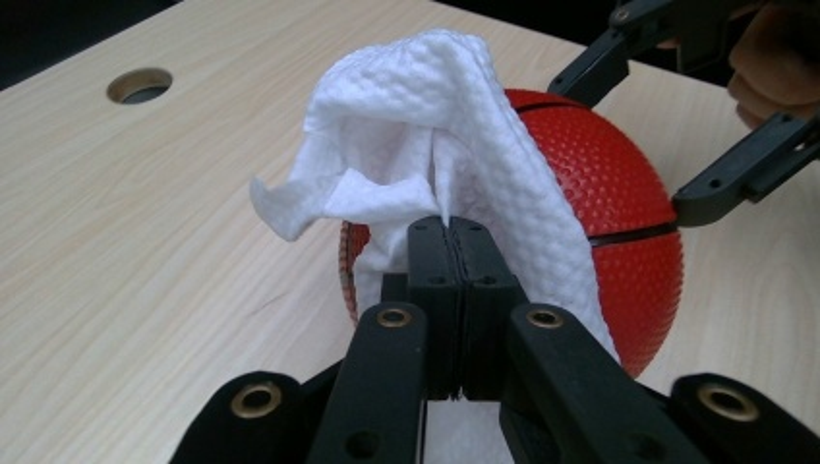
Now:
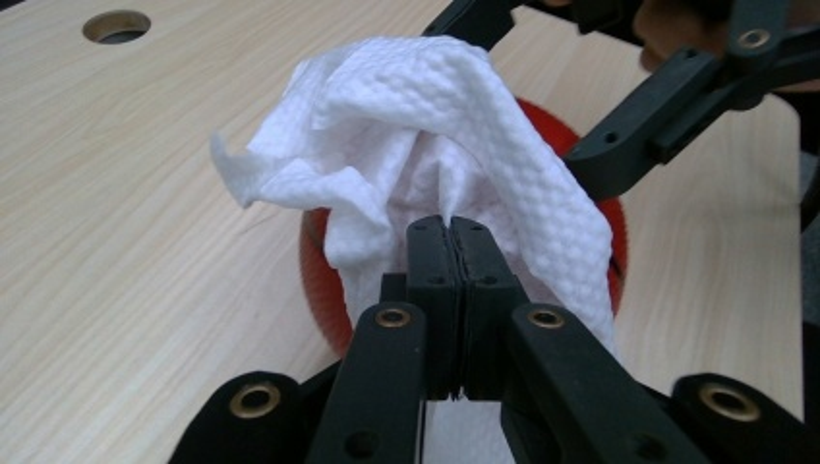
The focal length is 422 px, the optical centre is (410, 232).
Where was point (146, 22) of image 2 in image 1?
[168, 78]
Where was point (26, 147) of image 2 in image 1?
[40, 220]
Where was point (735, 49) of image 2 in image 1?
moved
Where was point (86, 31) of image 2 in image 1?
[110, 92]
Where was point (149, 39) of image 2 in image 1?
[170, 97]
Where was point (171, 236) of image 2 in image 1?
[175, 320]
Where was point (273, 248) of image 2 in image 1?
[283, 333]
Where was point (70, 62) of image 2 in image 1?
[92, 125]
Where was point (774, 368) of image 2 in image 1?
out of view
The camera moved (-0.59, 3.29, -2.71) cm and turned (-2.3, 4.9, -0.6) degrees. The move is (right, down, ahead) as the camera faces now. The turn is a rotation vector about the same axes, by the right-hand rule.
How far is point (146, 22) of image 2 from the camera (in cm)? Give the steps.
Match in image 1: (168, 78)
Lens distortion: small
With the camera's turn undone = (168, 78) rotated by (2.3, -4.9, 0.6) degrees = (115, 46)
Disparity in x = 115 − 146 = -31 px
Pixels from centre = 115 − 410 = -295 px
Depth = (focal length × move right − pixels from centre × move ahead) ÷ disparity = (422 × (-0.59) − (-295) × (-2.71)) ÷ (-31) = (-248.98 − 799.45) ÷ (-31) = -1048.43 ÷ (-31) = 33.8 cm
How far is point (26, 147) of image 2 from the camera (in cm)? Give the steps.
Match in image 1: (40, 220)
Lens distortion: small
With the camera's turn undone = (40, 220) rotated by (2.3, -4.9, 0.6) degrees = (-30, 197)
Disparity in x = -30 − 26 = -56 px
Pixels from centre = -30 − 410 = -440 px
Depth = (focal length × move right − pixels from centre × move ahead) ÷ disparity = (422 × (-0.59) − (-440) × (-2.71)) ÷ (-56) = (-248.98 − 1192.4) ÷ (-56) = -1441.38 ÷ (-56) = 25.7 cm
